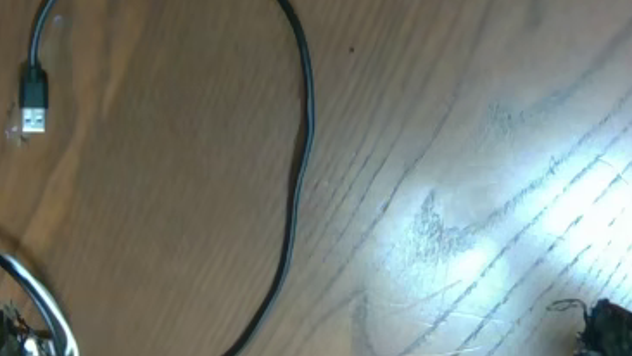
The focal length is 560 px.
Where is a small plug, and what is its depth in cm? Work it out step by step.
Location: (35, 78)
Endpoints: (33, 66), (33, 132)
Apparent size = 132 - 66 = 66 px
True size: about 3.7 cm
Depth = focal length * true size / apparent size = 560 * 3.7 / 66 = 31.4 cm
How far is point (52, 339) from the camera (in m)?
0.368
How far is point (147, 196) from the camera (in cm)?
32.8
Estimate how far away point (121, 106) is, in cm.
31.2
